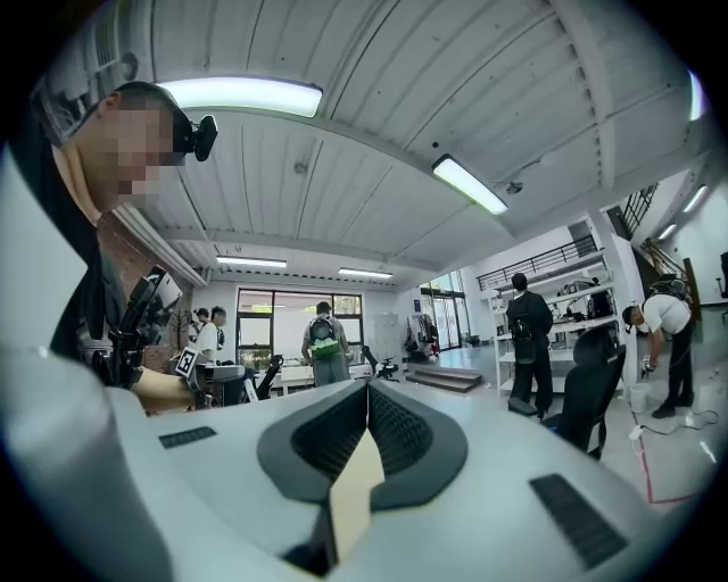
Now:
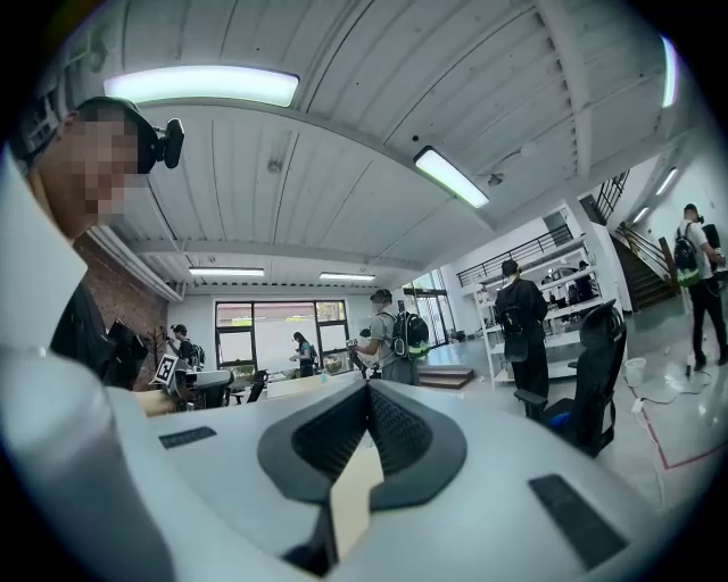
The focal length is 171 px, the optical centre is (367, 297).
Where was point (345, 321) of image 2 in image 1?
[360, 315]
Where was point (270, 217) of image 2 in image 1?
[294, 214]
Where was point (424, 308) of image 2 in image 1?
[440, 309]
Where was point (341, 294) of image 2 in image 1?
[359, 290]
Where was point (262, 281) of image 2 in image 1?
[284, 272]
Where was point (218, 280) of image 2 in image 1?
[243, 268]
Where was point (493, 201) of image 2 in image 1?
[512, 209]
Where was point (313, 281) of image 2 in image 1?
[332, 275]
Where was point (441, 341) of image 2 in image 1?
[455, 344]
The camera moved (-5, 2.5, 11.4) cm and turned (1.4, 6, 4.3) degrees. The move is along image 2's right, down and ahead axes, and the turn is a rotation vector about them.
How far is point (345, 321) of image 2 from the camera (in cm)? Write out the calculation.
Match in image 1: (360, 315)
Lens distortion: small
With the camera's turn undone = (360, 315) rotated by (-1.4, -6, -4.3) degrees = (343, 321)
Parallax in x = 343 - 345 = -2 px, too small to triangulate
Estimated depth: about 507.7 cm
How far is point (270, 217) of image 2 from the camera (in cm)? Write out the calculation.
Match in image 1: (294, 214)
Lens distortion: too large to triangulate
Estimated depth: about 189.7 cm
